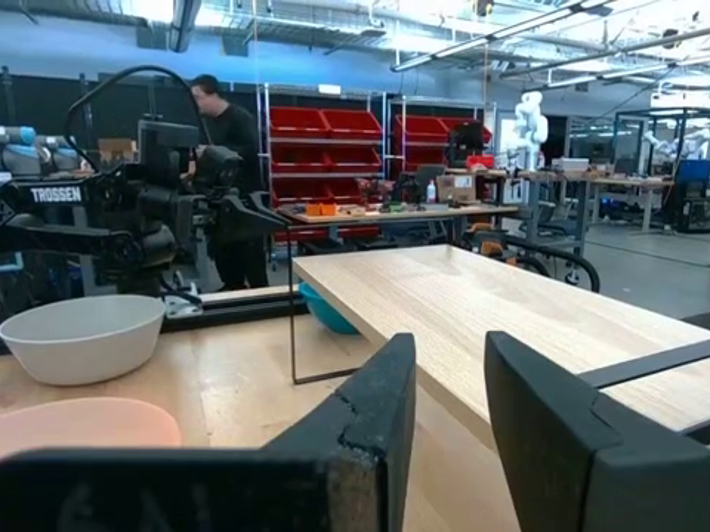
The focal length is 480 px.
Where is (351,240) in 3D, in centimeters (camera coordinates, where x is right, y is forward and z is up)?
(-1.8, 339.1, 18.2)

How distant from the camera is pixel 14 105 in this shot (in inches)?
159.65

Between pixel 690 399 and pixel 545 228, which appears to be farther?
pixel 545 228

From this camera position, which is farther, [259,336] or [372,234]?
[372,234]

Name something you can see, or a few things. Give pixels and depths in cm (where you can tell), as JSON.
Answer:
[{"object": "person", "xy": [232, 129]}, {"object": "shelf", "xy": [519, 319], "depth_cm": 31.2}]

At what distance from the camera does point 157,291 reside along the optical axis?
0.729m

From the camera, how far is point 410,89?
564.3 centimetres

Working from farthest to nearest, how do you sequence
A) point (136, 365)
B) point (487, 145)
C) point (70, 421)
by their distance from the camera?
point (487, 145) > point (136, 365) > point (70, 421)

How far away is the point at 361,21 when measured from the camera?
5152 millimetres

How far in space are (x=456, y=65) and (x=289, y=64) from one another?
201.5cm

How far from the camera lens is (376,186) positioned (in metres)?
3.730

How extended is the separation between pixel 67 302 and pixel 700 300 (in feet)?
13.249

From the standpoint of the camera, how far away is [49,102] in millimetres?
4169

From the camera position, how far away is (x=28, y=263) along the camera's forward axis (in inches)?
105.24

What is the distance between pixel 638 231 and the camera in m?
6.045

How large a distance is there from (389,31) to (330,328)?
5352 millimetres

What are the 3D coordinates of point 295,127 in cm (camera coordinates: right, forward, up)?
(-54.2, 449.7, 127.7)

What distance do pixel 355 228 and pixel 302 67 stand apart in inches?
107.77
